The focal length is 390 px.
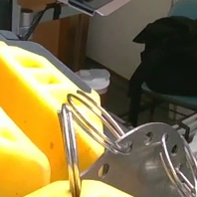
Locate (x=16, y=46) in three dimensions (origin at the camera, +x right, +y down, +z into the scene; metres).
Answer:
(-0.032, -0.020, 0.150)

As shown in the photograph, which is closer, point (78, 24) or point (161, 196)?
point (161, 196)

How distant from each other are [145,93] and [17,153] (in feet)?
6.34

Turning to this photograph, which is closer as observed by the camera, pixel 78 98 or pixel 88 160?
pixel 88 160

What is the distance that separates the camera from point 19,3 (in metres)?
0.78

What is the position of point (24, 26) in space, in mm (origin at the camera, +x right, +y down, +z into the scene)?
(-153, -149, 791)

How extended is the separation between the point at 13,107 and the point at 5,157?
0.04 metres

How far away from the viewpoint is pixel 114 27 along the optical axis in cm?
279.2

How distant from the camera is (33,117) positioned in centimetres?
12.4

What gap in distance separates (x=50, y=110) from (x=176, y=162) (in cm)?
3.9

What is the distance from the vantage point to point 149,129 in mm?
108

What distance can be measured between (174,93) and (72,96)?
1.85 m

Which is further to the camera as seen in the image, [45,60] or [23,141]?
[45,60]

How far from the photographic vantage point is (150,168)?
105mm

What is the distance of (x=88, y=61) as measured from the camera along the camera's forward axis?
3.07 metres

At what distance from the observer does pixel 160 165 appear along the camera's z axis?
106mm

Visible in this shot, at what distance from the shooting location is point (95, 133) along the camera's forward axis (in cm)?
11.0

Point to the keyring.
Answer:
[69, 135]
